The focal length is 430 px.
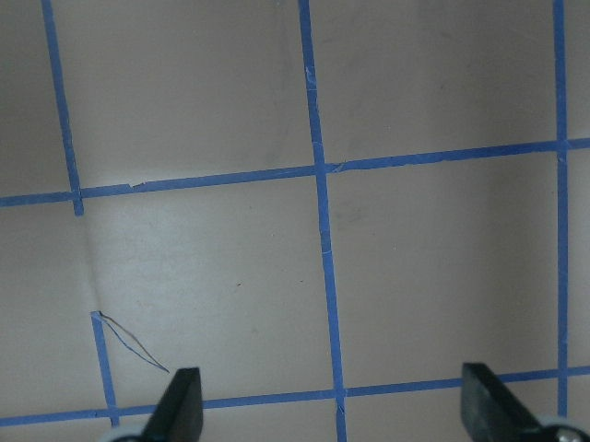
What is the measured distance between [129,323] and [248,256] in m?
0.146

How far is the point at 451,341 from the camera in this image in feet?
1.484

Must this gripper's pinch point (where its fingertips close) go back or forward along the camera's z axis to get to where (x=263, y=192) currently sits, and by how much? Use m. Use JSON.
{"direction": "forward", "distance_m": 0.270}

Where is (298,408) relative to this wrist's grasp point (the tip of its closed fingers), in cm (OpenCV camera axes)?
(-1.0, 14.6, 30.5)

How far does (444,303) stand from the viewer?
1.464 ft

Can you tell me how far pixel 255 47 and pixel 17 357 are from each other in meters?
0.410

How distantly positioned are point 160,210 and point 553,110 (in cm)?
40.0

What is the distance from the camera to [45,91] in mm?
416

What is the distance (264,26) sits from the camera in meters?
0.406

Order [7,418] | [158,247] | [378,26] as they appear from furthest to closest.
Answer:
[7,418] → [158,247] → [378,26]

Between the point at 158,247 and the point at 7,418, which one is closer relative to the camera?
the point at 158,247

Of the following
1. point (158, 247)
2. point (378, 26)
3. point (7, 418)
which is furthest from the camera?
point (7, 418)

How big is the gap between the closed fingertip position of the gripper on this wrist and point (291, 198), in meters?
0.283

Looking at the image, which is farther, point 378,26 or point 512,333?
point 512,333

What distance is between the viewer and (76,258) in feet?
1.447

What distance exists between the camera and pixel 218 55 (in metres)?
0.410

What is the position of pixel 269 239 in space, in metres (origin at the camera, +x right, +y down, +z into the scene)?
(-0.028, 0.019, 0.437)

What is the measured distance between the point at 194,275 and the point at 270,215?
0.330ft

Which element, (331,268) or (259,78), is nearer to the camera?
(259,78)

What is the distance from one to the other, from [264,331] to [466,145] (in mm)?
280

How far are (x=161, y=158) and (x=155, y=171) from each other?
0.048 feet

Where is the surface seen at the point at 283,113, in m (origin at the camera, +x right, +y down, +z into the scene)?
(-0.013, -0.105, 0.418)

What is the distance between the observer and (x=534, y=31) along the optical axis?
1.330 feet

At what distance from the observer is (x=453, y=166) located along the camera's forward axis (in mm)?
425

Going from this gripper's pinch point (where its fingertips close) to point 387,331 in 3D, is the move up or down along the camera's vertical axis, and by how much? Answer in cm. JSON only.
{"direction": "down", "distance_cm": 5.9}

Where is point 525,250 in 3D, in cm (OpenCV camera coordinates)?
(23.3, 3.1, 43.7)

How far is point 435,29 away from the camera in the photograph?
15.97 inches
